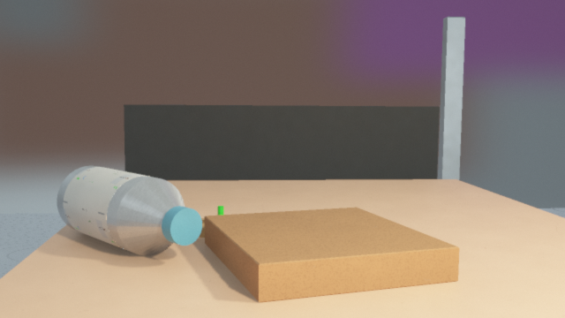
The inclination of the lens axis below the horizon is 6°.
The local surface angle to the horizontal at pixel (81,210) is 90°.
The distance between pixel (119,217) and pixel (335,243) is 7.0 inches.
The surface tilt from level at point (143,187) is 38°.
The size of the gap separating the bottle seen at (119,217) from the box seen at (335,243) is 0.7 inches.
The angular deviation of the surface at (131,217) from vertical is 8°.
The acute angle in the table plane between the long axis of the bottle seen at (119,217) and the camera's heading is 43°.
